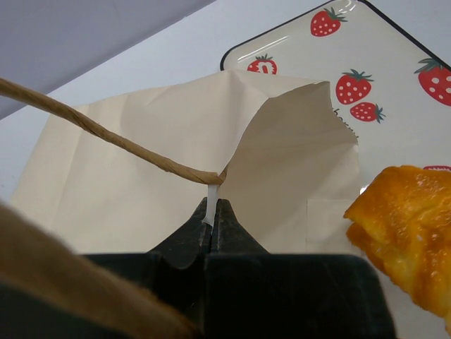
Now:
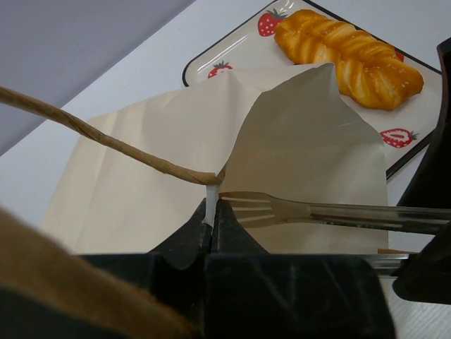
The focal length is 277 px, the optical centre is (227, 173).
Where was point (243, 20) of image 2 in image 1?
[295, 14]
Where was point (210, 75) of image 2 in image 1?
[250, 67]
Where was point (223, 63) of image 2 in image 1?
[266, 56]
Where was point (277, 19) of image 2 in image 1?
[333, 20]
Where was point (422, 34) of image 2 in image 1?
out of view
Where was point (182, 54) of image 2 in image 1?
[223, 39]
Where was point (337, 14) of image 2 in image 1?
[400, 26]
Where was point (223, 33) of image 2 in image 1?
[272, 24]
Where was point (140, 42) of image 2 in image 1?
[182, 17]
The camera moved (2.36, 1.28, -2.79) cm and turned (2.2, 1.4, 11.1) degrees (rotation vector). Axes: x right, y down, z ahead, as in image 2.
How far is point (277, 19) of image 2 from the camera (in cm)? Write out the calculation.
In image 1: (333, 20)
Lens distortion: small
Corrected for the turn = (333, 20) rotated by (-2.2, -1.4, -11.1) degrees = (294, 18)
Parallax in x = 294 - 277 = 17 px
Pixels from centre = 294 - 227 = 67 px
Depth = (focal length * move right - pixels from centre * move ahead) / parallax = (277 * 2.36 - 67 * (-2.79)) / 17 = (653.72 - (-186.93)) / 17 = 840.65 / 17 = 49.4 cm
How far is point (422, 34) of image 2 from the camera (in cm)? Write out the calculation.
In image 1: out of view, so can't triangulate
Depth ~ 41.2 cm
